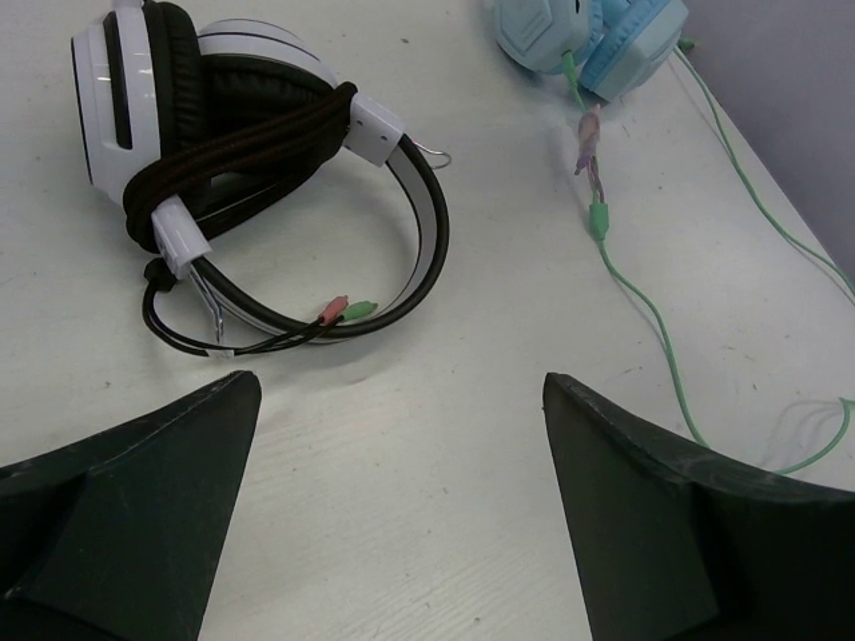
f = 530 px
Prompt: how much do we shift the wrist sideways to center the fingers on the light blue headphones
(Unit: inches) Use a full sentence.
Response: For the fingers to line up with the light blue headphones, the hand should shift 7 in right.

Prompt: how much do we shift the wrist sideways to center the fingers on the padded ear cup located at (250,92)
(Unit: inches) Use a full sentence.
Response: For the fingers to line up with the padded ear cup located at (250,92), the hand should shift 3 in left.

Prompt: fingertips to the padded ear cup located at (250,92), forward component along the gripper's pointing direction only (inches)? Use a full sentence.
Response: The fingertips would draw level with the padded ear cup located at (250,92) after a forward move of 6 in.

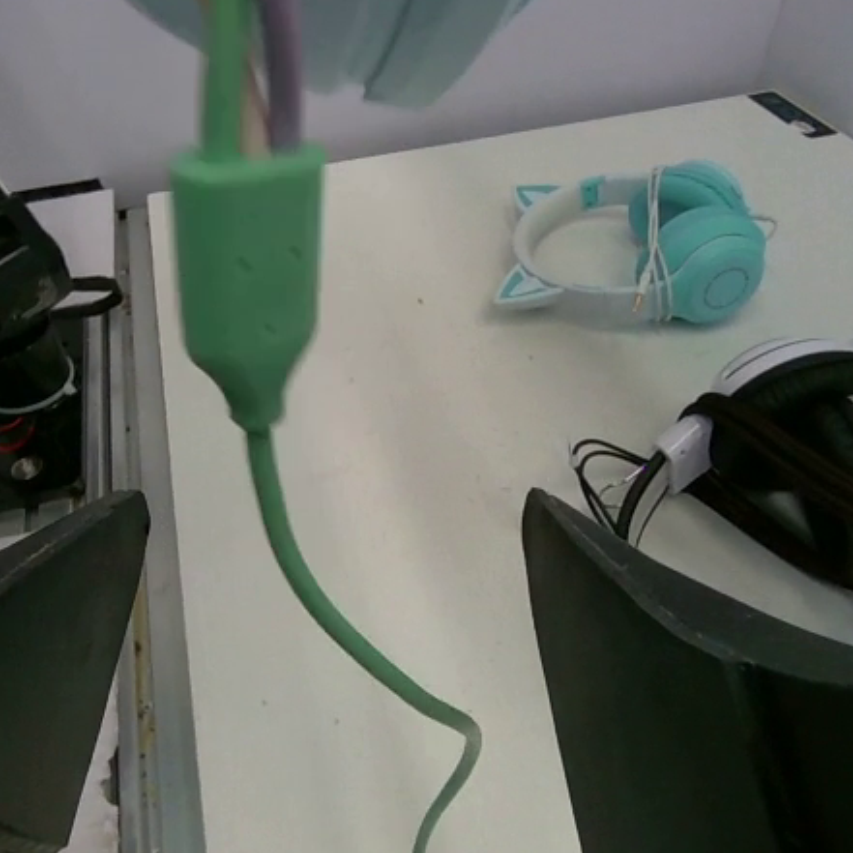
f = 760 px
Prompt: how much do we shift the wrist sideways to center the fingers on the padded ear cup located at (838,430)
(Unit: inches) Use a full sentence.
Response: For the fingers to line up with the padded ear cup located at (838,430), the hand should shift 9 in right.

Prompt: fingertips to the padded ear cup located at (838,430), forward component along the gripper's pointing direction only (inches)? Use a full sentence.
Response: The fingertips would draw level with the padded ear cup located at (838,430) after a forward move of 6 in.

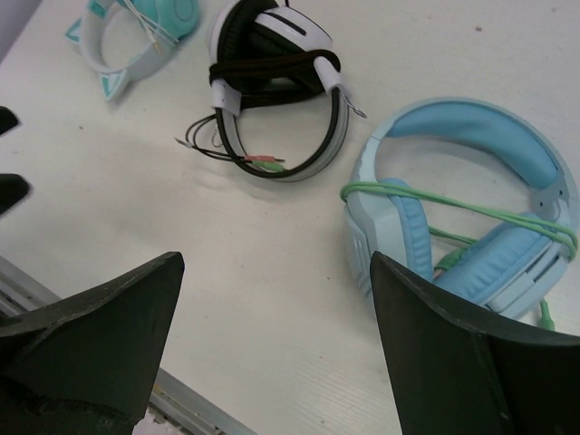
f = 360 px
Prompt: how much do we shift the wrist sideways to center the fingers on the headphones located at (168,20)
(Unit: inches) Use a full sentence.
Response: For the fingers to line up with the headphones located at (168,20), the hand should shift 6 in left.

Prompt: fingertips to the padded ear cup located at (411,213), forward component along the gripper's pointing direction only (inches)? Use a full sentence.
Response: The fingertips would draw level with the padded ear cup located at (411,213) after a forward move of 4 in.

